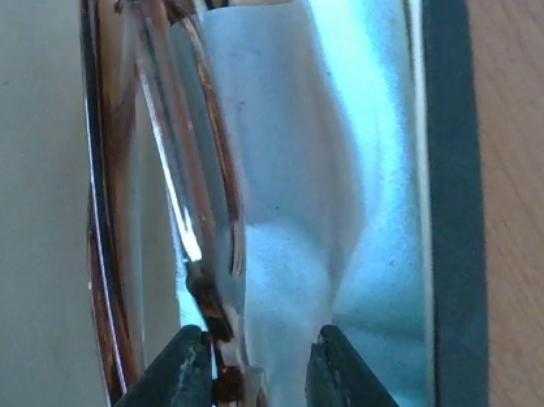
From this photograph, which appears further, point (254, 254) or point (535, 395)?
point (535, 395)

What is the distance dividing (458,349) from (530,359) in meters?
0.06

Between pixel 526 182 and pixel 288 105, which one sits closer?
pixel 288 105

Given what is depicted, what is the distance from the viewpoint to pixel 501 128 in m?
0.12

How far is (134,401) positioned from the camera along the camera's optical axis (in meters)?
0.07

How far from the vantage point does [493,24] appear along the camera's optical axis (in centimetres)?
11.4

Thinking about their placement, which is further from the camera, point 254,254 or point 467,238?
point 254,254

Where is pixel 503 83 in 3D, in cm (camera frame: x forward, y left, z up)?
(11.6, -5.3, 2.7)

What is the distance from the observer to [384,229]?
3.31 inches

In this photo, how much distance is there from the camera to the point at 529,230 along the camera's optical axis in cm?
12.0

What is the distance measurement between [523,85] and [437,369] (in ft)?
0.24

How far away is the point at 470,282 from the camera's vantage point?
0.251 ft

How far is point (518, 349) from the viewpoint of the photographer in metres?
0.12

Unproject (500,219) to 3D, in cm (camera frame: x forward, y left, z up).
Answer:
(12.1, -5.3, -0.3)

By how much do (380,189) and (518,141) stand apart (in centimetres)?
5.3

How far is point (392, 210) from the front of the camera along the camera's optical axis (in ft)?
0.27

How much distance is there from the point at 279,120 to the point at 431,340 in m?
0.05

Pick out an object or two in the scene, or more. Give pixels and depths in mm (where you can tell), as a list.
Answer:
- sunglasses (164,121)
- pale blue cloth (319,148): 97 mm
- open black case (449,121): 72 mm
